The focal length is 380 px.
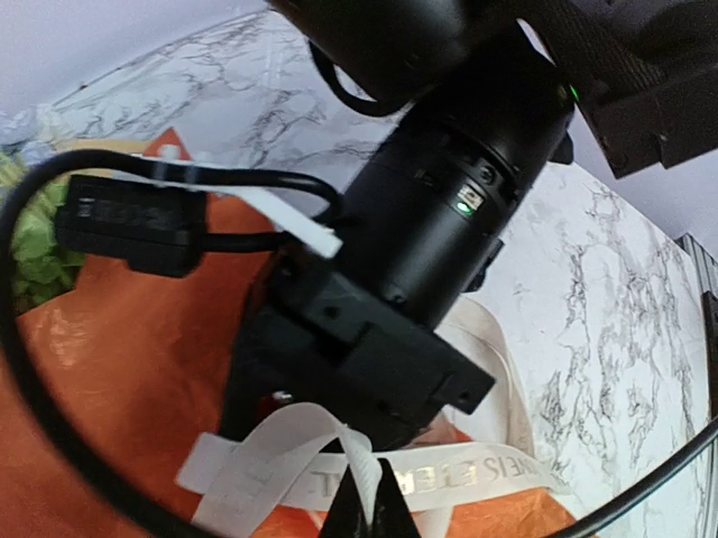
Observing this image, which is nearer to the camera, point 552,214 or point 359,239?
point 359,239

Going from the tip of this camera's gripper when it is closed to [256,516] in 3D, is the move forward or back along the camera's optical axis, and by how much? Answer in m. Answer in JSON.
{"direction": "forward", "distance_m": 0.019}

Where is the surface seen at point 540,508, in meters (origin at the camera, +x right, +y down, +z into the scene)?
(0.076, 0.101, 0.132)

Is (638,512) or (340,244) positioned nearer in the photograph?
(340,244)

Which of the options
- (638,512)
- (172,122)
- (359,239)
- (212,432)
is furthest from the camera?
(172,122)

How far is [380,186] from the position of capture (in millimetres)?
116

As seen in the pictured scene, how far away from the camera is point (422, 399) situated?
0.100 metres

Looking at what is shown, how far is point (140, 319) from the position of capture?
0.160 metres

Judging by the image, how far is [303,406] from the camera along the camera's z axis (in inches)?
4.18

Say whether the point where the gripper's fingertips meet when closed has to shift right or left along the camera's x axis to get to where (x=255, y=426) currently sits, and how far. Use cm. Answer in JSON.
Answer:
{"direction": "left", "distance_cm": 3.7}

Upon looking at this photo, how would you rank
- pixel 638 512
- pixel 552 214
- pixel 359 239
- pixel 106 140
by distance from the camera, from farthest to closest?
pixel 552 214, pixel 106 140, pixel 638 512, pixel 359 239

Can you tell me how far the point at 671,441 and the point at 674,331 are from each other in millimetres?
124

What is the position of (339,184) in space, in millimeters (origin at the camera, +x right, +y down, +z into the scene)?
(-20, -69, 276)

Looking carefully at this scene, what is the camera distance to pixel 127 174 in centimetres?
9.4

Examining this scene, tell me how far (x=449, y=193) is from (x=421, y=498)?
0.333ft

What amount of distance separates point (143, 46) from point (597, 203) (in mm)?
558

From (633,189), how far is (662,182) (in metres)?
0.048

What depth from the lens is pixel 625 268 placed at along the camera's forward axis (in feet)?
1.062

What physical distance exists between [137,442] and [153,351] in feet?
0.148

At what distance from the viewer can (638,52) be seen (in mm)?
72

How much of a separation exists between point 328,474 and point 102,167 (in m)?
0.122

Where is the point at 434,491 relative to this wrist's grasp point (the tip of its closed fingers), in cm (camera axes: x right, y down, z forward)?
(2.3, 2.2, 2.3)

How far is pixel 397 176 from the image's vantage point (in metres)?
0.114

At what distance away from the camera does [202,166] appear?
9.6 cm

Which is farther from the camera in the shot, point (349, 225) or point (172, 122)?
point (172, 122)

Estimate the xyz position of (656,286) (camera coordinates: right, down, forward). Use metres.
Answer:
(0.314, 0.010, 0.326)

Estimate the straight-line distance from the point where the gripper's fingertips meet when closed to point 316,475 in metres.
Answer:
0.034
